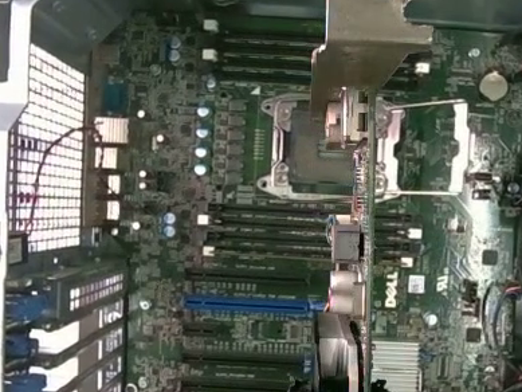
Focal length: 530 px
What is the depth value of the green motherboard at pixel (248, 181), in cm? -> Around 39 centimetres.
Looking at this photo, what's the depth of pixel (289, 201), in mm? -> Somewhere near 383 millimetres.
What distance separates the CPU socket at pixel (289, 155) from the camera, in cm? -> The depth is 38 centimetres.
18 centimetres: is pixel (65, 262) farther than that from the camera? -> yes
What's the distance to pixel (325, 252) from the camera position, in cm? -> It's about 38 centimetres away.
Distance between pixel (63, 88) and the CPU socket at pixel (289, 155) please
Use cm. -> I'd say 15 centimetres.
